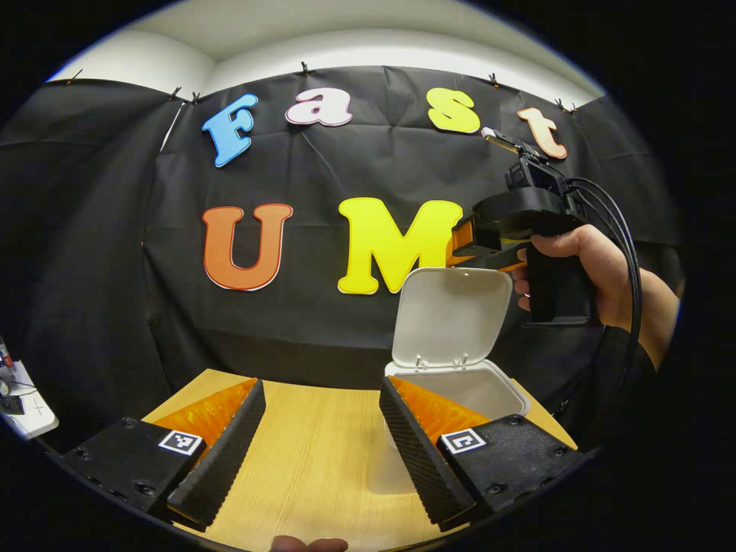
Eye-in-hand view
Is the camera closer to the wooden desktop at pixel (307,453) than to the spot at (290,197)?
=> yes
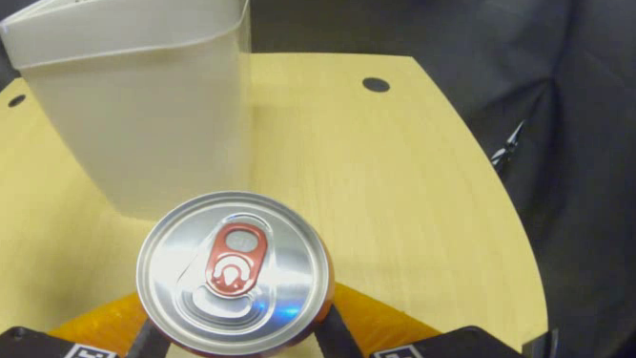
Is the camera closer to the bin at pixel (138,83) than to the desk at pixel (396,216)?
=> yes
